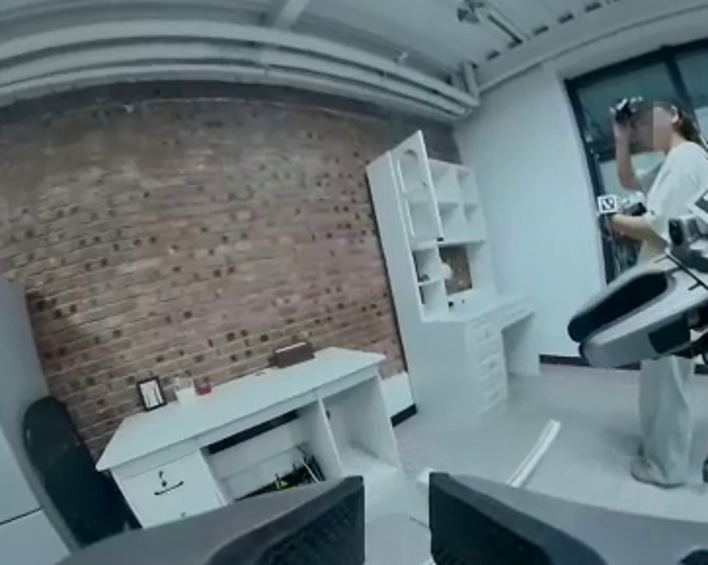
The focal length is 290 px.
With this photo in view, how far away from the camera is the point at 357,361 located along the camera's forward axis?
51.56 inches

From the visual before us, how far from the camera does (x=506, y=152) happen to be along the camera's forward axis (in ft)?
7.556

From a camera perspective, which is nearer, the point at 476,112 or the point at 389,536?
the point at 389,536

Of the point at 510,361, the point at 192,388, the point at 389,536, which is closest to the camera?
the point at 389,536

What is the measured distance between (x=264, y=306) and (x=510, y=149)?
231.1 cm

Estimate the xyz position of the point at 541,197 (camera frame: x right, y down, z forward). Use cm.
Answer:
(148.0, -73.8, 210.9)

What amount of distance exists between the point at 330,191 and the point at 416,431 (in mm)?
1699

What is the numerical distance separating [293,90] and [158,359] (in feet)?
5.995

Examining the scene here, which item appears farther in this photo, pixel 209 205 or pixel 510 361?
pixel 510 361

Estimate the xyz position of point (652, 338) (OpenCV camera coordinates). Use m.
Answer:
(0.191, 0.028, 0.132)

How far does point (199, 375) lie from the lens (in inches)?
54.98

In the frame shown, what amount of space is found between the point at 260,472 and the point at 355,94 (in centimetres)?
257.9

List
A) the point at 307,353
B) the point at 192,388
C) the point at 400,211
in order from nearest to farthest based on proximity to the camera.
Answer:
the point at 192,388 < the point at 307,353 < the point at 400,211

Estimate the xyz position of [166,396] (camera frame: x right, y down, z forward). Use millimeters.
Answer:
(-949, 531, 1291)

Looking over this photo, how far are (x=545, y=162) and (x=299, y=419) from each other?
8.465ft

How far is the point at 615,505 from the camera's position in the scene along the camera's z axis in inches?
26.63

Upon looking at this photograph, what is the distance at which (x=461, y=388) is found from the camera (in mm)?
1647

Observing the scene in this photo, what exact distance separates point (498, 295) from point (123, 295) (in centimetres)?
260.9

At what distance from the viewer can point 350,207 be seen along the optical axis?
201.5cm

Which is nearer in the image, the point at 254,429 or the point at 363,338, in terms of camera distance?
the point at 254,429

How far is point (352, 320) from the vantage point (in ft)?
6.301

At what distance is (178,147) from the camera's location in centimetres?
147.1

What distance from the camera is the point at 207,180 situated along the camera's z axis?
1.543m
